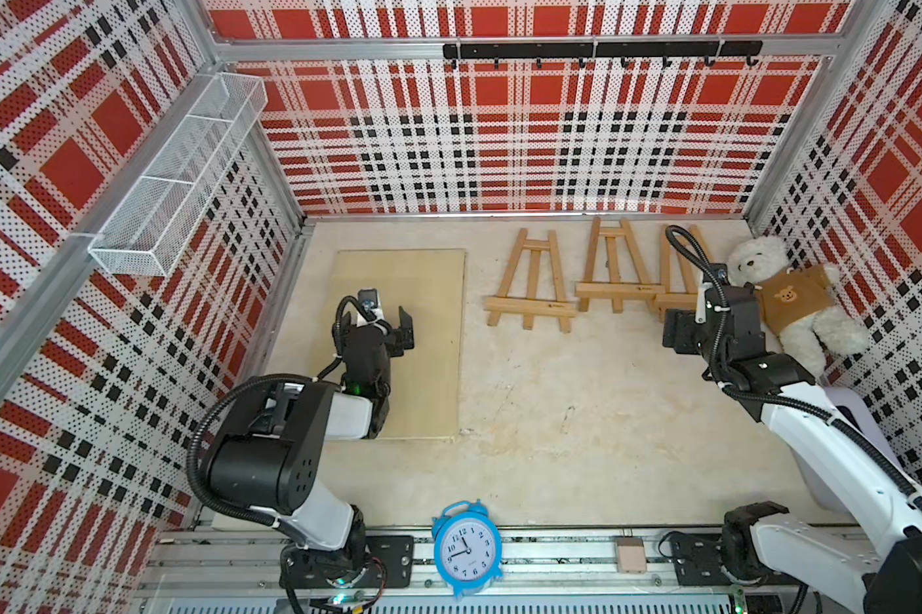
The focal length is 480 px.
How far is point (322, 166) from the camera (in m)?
1.16
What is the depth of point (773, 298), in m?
0.99
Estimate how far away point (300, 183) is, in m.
1.19
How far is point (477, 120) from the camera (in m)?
1.07
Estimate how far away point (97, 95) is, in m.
0.67
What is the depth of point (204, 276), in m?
0.91
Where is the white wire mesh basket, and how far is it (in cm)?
(149, 223), 70.7 cm
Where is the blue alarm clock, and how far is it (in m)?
(467, 538), 0.750 m
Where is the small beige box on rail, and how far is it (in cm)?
(630, 550), 74.8 cm
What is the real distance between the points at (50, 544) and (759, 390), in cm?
88.5
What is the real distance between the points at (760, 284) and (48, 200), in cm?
118.8
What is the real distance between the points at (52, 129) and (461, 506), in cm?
78.7
